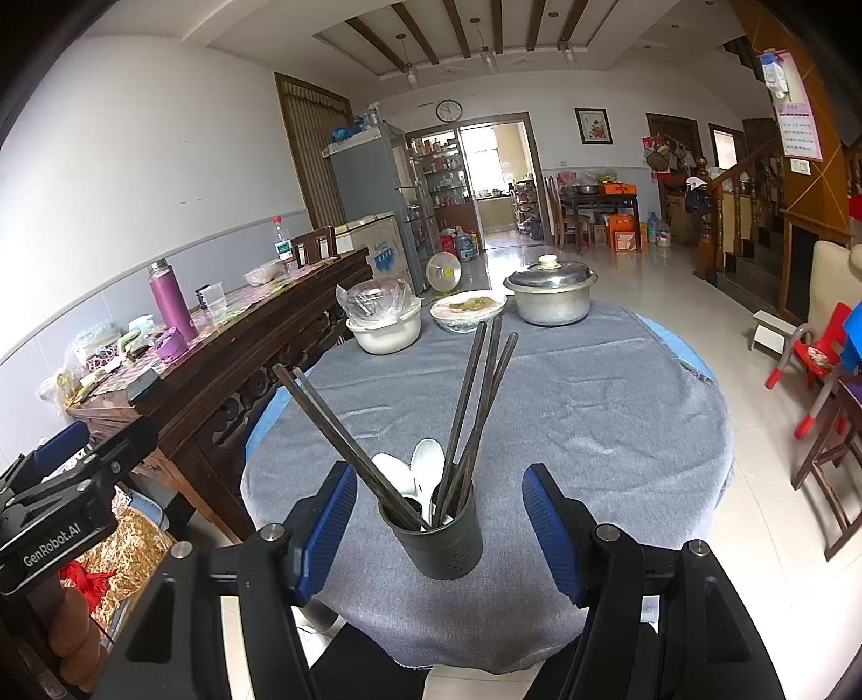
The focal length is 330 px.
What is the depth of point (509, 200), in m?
4.450
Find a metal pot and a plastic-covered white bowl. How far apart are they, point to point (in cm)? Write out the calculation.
Metal pot: at (552, 292), depth ≈ 63.7 cm
Plastic-covered white bowl: at (396, 336), depth ≈ 72.9 cm
Gap in the image plane ≈ 33.7 cm
Depth gap = 72.9 − 63.7 = 9.2 cm
Distance = √(gap in the image plane² + depth gap²) = √(33.7² + 9.2²) = 34.9 cm
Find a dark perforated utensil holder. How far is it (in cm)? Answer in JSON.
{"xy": [447, 552], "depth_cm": 25.0}
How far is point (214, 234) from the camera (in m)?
1.466
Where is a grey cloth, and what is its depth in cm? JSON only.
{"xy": [630, 431], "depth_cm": 38.7}
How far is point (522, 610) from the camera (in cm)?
23.8
